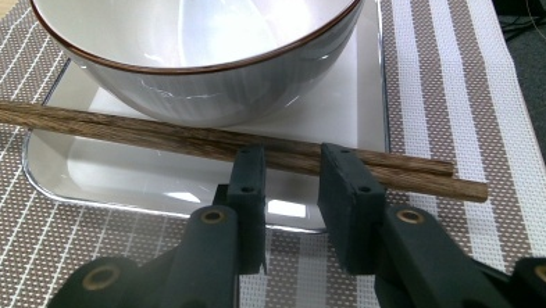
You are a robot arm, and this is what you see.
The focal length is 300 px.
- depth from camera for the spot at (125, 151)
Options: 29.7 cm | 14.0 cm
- 14.0 cm
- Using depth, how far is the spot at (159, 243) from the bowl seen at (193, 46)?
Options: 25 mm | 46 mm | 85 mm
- 85 mm
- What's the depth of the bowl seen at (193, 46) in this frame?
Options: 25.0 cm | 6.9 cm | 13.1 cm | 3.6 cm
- 13.1 cm
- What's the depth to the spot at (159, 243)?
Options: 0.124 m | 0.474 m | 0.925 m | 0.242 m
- 0.124 m
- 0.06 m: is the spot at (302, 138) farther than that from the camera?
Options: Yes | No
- Yes
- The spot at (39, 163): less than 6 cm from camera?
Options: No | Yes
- No
